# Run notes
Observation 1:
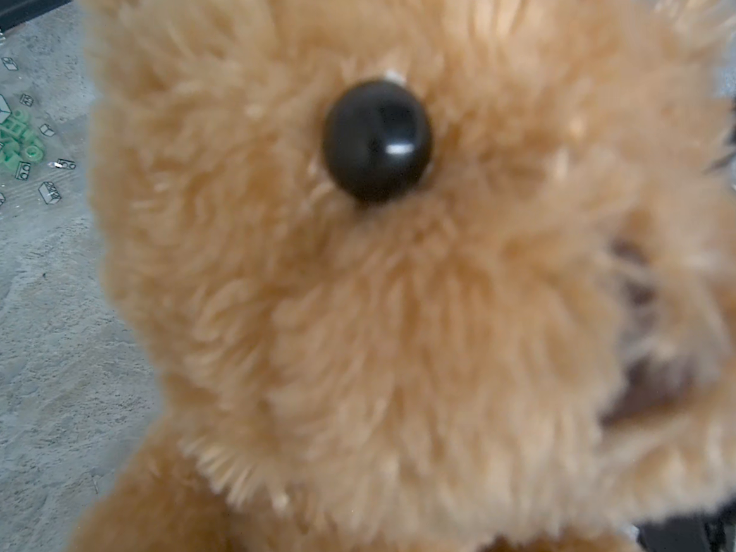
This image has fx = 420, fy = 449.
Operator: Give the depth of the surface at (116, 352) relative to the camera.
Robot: Roughly 21.0 cm
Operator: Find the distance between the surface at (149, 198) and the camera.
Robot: Roughly 6.1 cm
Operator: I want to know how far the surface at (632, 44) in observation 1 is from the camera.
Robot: Roughly 5.9 cm
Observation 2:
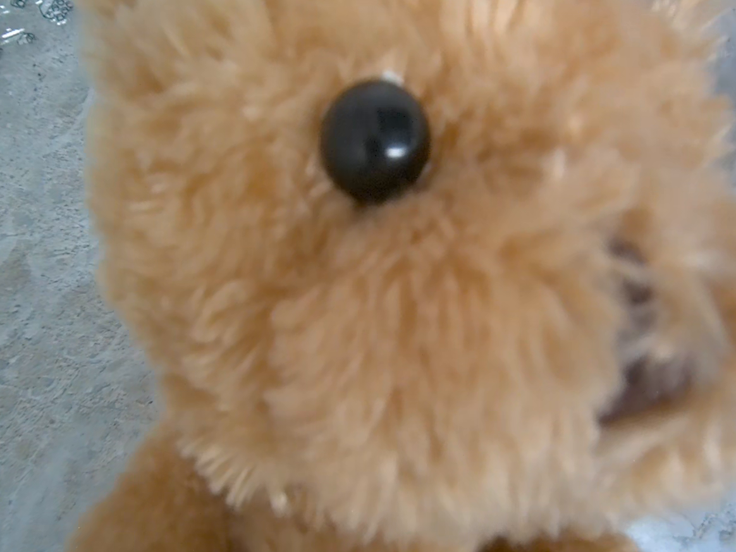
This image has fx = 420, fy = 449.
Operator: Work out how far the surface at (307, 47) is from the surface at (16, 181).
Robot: Roughly 19.5 cm
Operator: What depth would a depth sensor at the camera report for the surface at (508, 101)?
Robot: Roughly 5.5 cm
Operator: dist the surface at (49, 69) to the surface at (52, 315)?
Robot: Roughly 10.8 cm
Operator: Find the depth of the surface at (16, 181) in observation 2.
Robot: Roughly 18.5 cm
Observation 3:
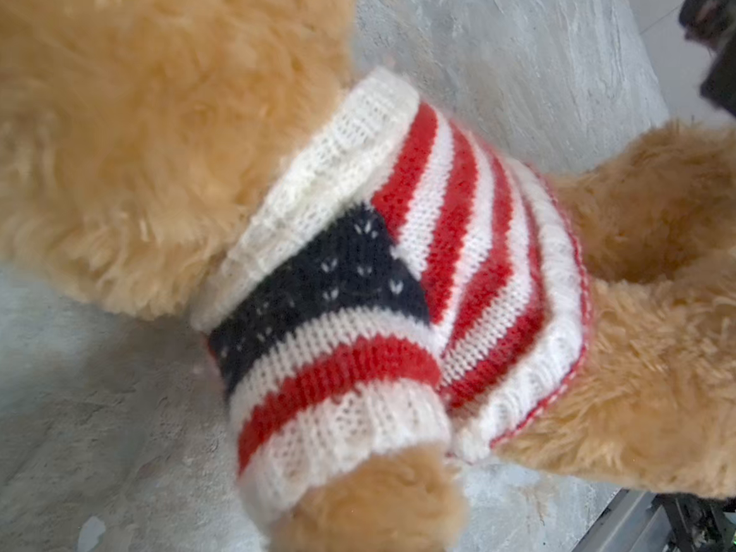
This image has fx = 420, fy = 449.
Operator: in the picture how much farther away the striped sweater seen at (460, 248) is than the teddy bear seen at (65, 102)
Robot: Roughly 3.7 cm
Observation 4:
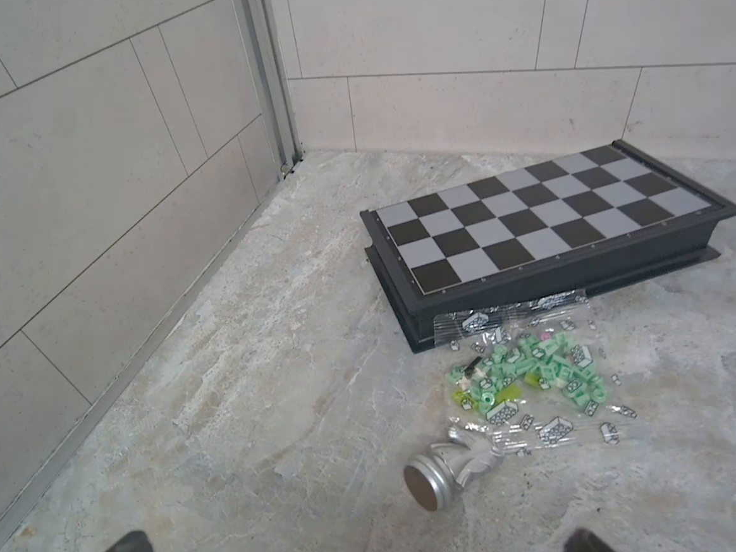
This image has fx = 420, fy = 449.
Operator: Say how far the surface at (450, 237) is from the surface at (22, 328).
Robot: Roughly 32.2 cm
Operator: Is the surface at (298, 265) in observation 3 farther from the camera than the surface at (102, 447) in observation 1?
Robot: No
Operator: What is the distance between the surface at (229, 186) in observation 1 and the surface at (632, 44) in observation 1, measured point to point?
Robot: Roughly 5.6 cm
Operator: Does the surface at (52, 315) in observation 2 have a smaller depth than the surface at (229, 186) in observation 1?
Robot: No
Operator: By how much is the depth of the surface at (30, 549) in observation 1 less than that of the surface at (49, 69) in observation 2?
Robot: 2.8 cm
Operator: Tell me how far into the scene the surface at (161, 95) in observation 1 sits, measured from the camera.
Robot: Roughly 6.0 cm
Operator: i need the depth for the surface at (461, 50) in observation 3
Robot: Roughly 31.8 cm
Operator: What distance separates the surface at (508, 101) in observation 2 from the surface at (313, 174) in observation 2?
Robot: Roughly 2.6 cm
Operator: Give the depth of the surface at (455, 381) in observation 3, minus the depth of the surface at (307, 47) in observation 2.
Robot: 4.5 cm
